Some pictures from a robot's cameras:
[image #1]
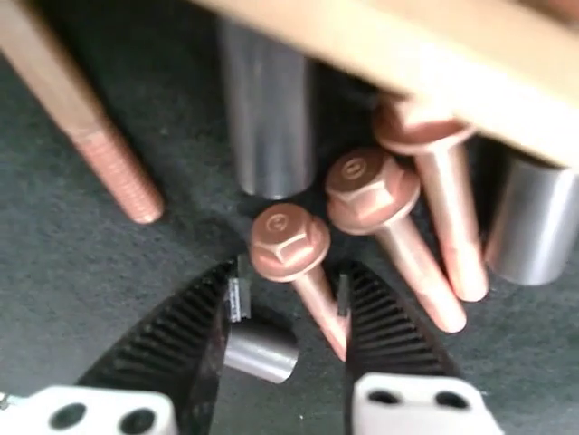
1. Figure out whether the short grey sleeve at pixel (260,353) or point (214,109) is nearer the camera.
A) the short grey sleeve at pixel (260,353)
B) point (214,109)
B) point (214,109)
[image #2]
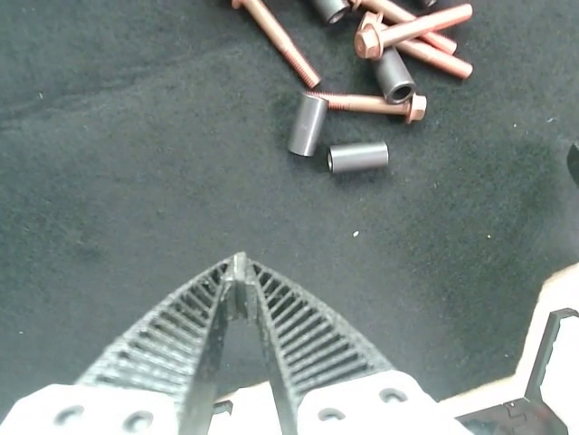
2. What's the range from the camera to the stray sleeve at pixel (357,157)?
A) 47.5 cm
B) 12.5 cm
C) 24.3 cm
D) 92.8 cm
C) 24.3 cm
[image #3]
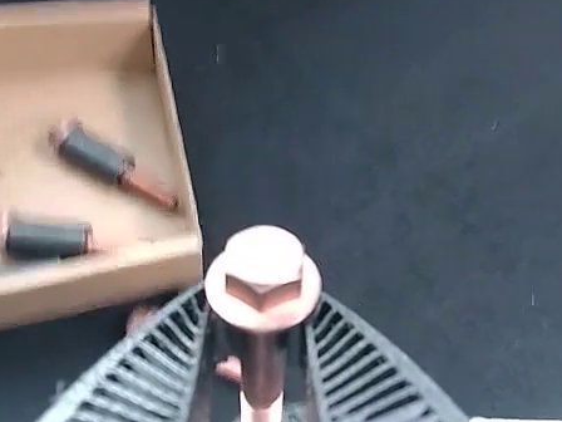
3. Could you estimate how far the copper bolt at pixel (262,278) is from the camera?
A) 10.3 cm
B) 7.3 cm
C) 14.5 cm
A) 10.3 cm
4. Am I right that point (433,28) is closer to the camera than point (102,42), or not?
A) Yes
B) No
B) No
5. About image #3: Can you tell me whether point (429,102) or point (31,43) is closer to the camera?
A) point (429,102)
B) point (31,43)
B) point (31,43)
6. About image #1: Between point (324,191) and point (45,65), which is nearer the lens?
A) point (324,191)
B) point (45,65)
B) point (45,65)
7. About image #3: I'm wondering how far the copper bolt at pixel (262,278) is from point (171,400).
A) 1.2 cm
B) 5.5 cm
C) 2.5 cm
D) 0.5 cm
C) 2.5 cm
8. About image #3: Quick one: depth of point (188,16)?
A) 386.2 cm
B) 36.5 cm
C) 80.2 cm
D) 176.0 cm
B) 36.5 cm
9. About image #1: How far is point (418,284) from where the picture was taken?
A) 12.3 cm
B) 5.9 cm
A) 12.3 cm
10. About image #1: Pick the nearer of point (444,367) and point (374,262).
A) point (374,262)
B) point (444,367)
B) point (444,367)
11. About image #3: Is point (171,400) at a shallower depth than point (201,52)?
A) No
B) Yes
B) Yes
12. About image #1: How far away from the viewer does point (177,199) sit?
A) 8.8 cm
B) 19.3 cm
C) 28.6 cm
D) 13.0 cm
D) 13.0 cm
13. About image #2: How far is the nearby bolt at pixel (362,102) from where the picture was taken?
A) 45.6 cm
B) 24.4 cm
B) 24.4 cm
